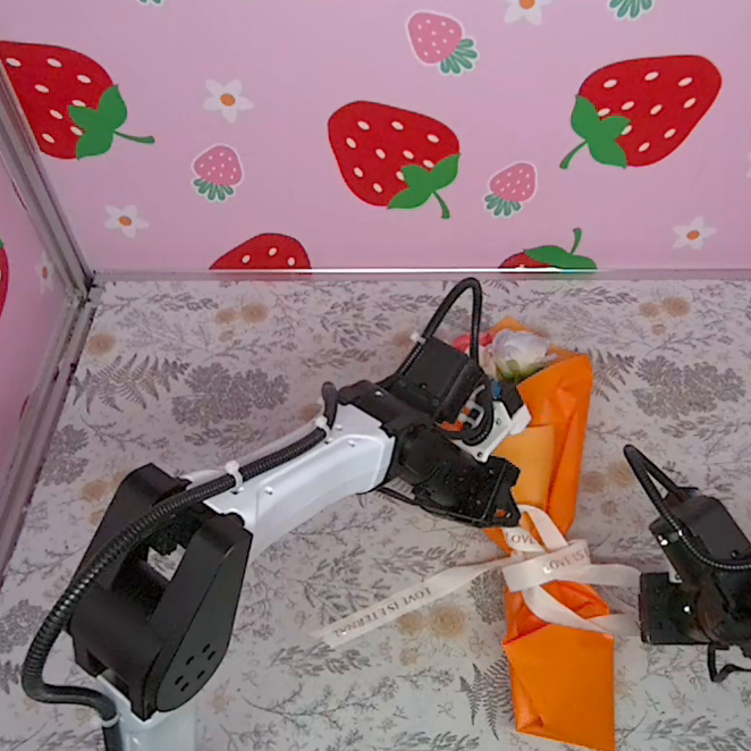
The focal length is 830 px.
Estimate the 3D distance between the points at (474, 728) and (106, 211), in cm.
85.1
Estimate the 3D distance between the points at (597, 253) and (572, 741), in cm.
70.3
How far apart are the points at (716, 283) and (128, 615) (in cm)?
100.0
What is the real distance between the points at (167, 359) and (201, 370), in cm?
5.6
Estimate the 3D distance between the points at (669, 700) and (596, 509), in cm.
22.4
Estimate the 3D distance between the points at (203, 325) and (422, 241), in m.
0.341
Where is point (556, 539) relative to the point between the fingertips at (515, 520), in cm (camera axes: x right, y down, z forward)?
4.3, 2.0, -0.2
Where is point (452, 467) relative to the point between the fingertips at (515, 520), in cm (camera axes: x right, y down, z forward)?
-7.0, -6.9, -9.9
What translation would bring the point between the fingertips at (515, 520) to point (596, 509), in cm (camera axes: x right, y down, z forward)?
10.8, 1.0, 11.1
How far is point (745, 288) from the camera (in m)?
1.233
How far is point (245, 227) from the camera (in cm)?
121.5
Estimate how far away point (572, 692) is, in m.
0.839
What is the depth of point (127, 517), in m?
0.513
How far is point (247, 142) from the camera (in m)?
1.107
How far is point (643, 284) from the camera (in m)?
1.238
